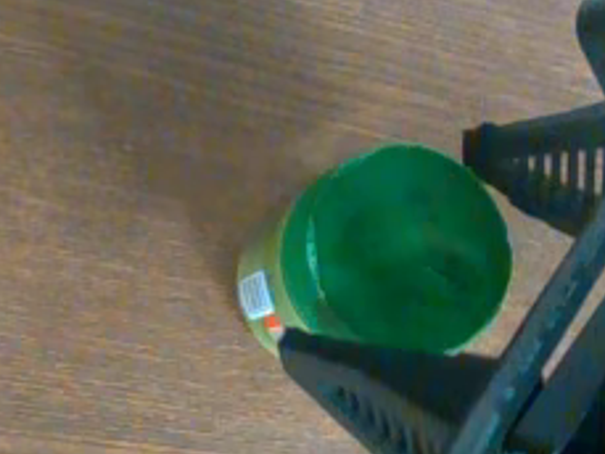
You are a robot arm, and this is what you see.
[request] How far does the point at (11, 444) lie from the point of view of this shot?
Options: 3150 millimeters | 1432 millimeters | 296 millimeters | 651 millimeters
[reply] 296 millimeters
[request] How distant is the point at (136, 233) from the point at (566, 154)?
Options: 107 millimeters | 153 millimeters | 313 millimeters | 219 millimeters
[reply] 153 millimeters
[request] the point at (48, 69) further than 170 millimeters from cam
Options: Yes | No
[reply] Yes
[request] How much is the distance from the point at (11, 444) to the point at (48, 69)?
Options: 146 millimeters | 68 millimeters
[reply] 146 millimeters
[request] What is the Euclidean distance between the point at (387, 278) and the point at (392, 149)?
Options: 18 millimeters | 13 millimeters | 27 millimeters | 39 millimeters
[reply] 39 millimeters
